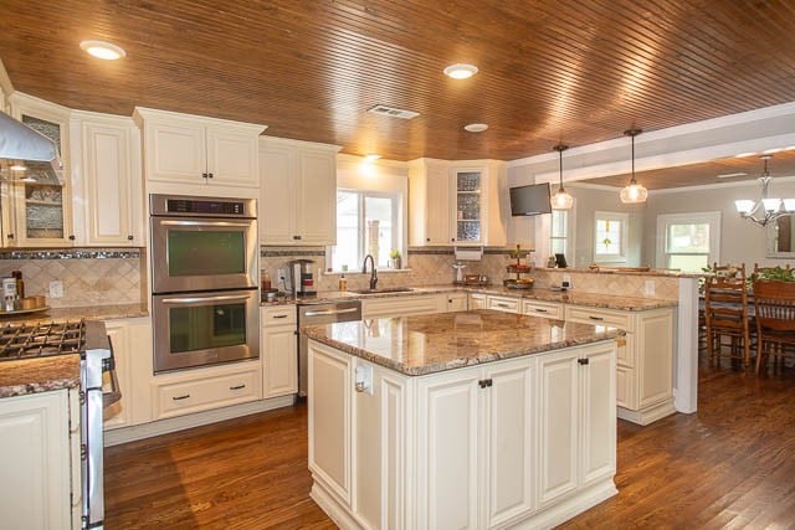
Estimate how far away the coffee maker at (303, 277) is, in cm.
451.6
